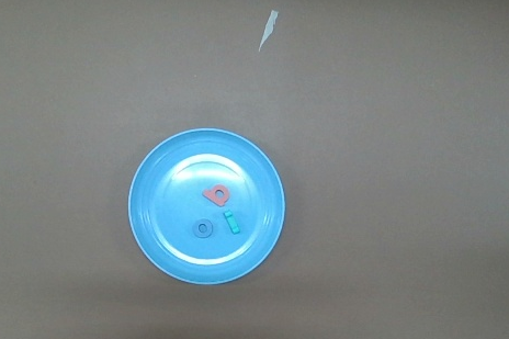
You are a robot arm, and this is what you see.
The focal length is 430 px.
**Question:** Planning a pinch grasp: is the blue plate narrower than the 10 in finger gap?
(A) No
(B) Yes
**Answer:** B

